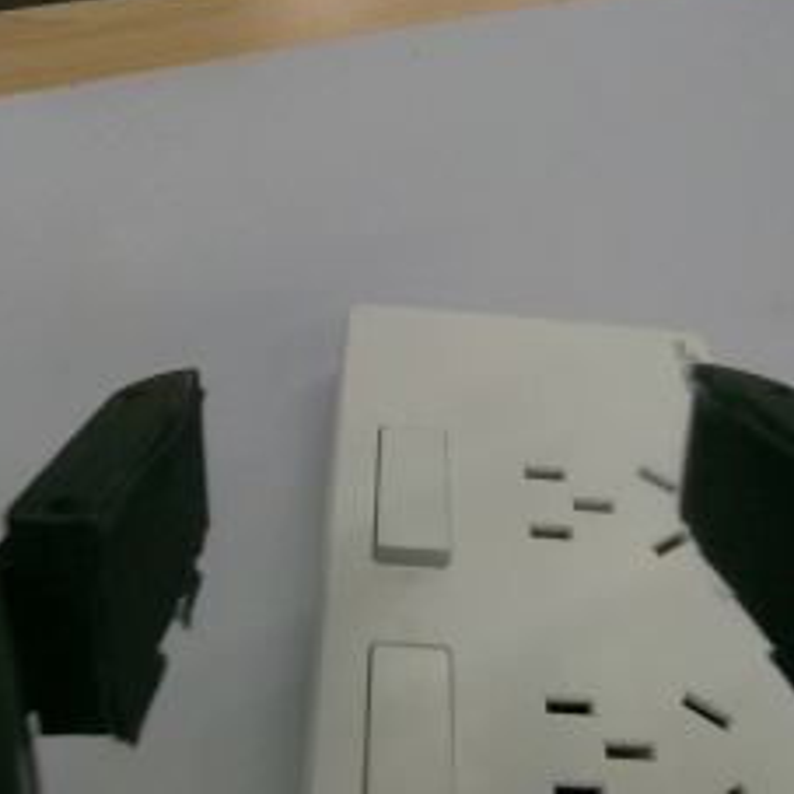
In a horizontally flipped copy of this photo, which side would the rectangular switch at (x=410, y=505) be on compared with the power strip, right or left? right
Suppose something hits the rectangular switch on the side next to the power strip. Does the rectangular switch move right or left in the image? left
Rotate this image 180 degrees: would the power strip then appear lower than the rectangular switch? no
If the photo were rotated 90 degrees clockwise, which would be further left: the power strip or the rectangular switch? the power strip
